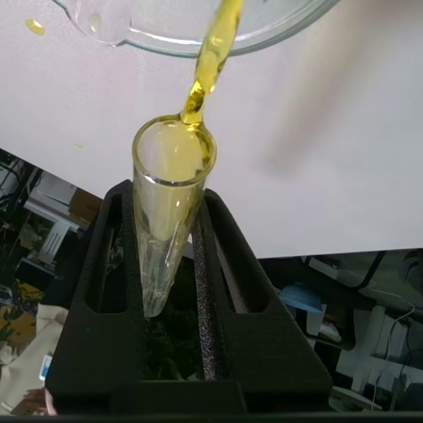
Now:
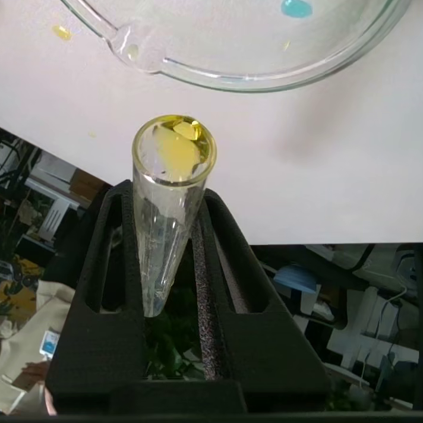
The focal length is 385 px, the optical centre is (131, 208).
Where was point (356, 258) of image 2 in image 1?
[361, 276]
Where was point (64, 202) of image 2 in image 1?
[64, 224]
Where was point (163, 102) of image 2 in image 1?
[146, 101]
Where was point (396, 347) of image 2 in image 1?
[408, 369]
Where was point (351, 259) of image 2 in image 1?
[356, 278]
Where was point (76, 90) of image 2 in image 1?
[57, 93]
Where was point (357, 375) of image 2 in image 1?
[369, 398]
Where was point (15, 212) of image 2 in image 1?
[15, 236]
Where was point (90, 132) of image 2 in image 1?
[76, 141]
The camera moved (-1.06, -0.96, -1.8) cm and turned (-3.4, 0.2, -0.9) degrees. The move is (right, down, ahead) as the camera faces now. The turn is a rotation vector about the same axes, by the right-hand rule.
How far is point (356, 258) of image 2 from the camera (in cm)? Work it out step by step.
Match in image 1: (361, 276)
Lens distortion: small
Corrected for the turn = (361, 276) rotated by (3.4, -0.2, 0.9) degrees = (356, 256)
Disparity in y = 256 - 258 = -2 px, too small to triangulate
Estimated depth ≈ 204.2 cm
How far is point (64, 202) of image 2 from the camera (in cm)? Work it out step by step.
Match in image 1: (64, 224)
Lens distortion: small
Corrected for the turn = (64, 224) rotated by (3.4, -0.2, 0.9) degrees = (63, 200)
Disparity in y = 200 - 202 = -2 px, too small to triangulate
Estimated depth ≈ 292.0 cm
